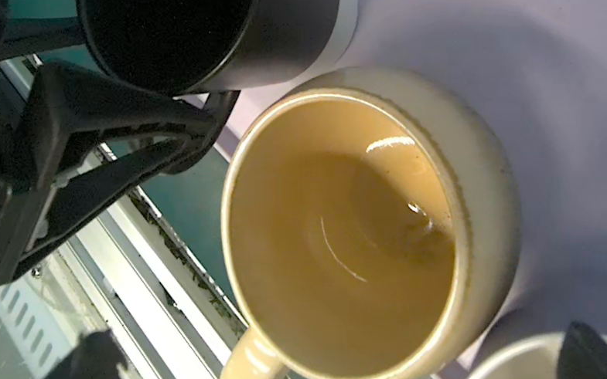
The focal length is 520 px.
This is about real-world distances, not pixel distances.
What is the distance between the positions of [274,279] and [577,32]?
153 mm

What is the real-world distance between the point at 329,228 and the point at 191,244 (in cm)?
11.7

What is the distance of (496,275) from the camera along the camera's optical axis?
16.4 centimetres

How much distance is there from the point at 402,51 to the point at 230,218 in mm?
114

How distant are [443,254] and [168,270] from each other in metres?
0.17

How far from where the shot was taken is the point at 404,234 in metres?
0.24

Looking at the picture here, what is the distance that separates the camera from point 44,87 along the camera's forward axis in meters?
0.14

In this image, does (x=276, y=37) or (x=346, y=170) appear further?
(x=346, y=170)

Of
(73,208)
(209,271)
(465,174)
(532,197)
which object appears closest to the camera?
(465,174)

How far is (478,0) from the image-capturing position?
22.2cm

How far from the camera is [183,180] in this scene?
313mm

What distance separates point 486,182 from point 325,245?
81 millimetres

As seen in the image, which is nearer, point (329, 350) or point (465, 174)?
point (465, 174)

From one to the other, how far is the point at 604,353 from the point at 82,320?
0.33 metres

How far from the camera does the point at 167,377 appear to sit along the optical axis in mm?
331

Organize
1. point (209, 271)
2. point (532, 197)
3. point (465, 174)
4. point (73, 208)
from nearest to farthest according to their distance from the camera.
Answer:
point (465, 174) < point (73, 208) < point (532, 197) < point (209, 271)

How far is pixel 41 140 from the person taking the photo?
14.6 centimetres

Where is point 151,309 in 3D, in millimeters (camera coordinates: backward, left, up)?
(-333, 89, -62)

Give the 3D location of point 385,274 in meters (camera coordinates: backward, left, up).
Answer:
(-0.228, -0.035, -0.031)

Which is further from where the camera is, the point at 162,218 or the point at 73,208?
the point at 162,218

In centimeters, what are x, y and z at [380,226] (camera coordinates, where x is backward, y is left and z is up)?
(-24.2, -3.5, -1.3)

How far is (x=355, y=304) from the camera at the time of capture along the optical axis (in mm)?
210

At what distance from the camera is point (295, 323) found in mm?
192
